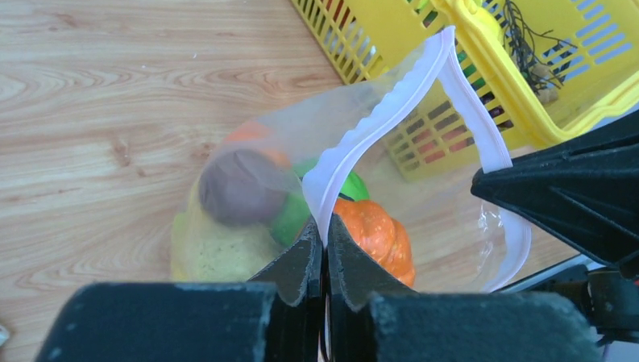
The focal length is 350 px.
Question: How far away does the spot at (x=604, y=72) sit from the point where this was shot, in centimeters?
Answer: ~45.6 cm

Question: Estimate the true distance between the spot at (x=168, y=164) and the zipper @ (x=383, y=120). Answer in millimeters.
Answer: ~329 mm

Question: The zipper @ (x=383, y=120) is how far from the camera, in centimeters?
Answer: ~14.4 cm

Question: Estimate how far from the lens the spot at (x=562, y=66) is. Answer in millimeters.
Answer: ~500 mm

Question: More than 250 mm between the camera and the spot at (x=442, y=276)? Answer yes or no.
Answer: yes

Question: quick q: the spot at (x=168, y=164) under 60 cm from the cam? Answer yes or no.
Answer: yes

